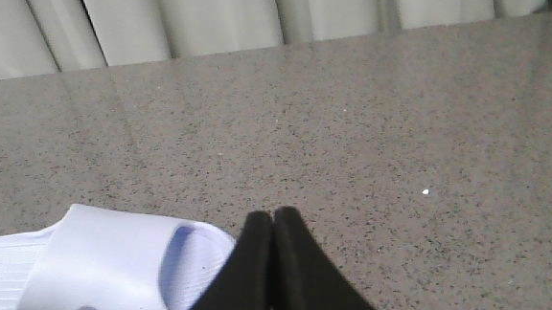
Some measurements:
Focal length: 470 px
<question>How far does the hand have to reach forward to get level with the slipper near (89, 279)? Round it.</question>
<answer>It's 13 cm.</answer>
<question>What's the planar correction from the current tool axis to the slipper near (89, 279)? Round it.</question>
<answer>Go 11 cm left and 12 cm down.</answer>
